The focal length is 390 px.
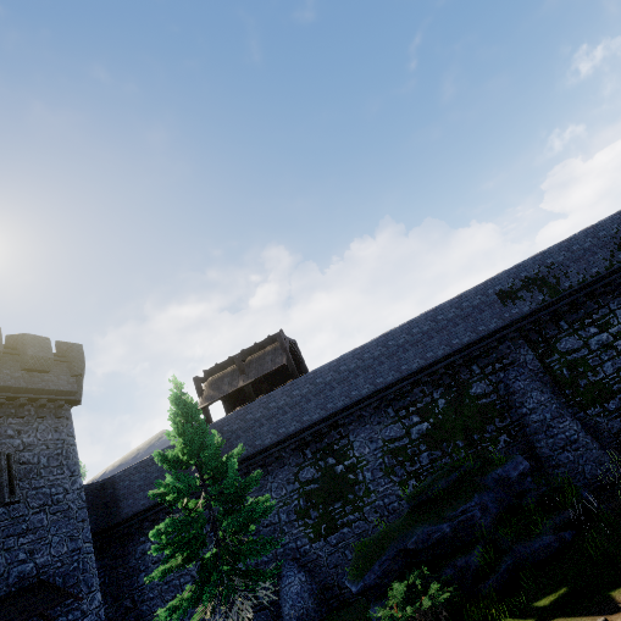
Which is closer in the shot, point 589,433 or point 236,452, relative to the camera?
point 236,452

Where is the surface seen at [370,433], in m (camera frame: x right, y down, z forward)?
(3.26, 6.49, 21.01)

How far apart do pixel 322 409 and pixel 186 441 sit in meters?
8.46

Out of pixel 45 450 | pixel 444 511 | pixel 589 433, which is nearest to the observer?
pixel 444 511

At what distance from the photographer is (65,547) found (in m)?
18.2

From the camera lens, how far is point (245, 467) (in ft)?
72.8

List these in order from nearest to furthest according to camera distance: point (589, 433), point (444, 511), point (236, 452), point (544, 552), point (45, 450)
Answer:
point (544, 552), point (444, 511), point (236, 452), point (589, 433), point (45, 450)

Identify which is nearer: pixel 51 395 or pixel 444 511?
pixel 444 511

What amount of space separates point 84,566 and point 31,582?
8.05ft

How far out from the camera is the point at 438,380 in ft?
67.6

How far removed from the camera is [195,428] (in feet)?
50.3

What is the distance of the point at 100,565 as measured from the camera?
74.4 feet

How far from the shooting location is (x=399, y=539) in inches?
576

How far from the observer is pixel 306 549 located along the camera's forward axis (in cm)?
2059

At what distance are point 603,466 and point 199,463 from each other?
54.7 ft

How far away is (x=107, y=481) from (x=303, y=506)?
38.9ft

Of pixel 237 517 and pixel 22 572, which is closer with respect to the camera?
pixel 237 517

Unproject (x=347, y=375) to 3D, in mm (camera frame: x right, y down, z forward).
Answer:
(2096, 3514, 21642)

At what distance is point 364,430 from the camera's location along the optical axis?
2115cm

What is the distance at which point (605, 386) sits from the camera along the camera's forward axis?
18233mm

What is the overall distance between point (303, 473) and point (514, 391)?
11724 millimetres

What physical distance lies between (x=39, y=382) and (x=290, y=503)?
1393 cm

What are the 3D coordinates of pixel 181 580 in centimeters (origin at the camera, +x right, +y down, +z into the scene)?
(-674, 1422, 2214)
